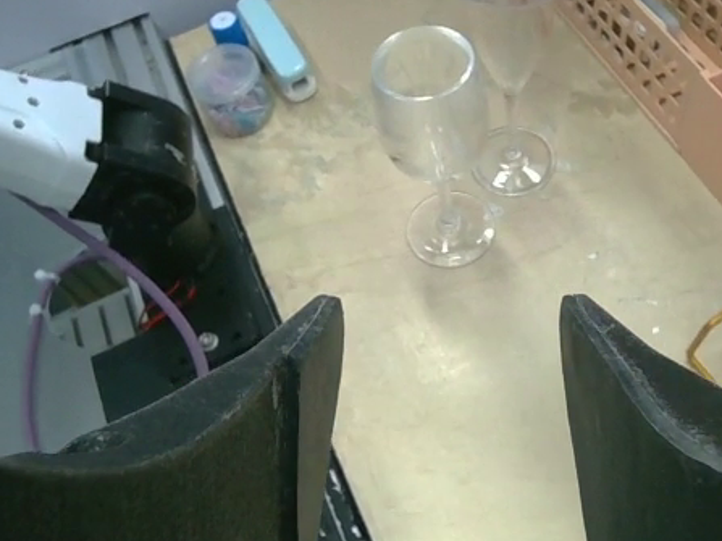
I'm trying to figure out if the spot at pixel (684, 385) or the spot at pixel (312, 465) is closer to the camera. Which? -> the spot at pixel (684, 385)
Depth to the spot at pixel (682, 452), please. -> about 0.067 m
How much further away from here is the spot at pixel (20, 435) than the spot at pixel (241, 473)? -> about 0.438 m
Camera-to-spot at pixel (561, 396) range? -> about 0.459 m
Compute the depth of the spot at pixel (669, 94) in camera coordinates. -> about 0.508 m
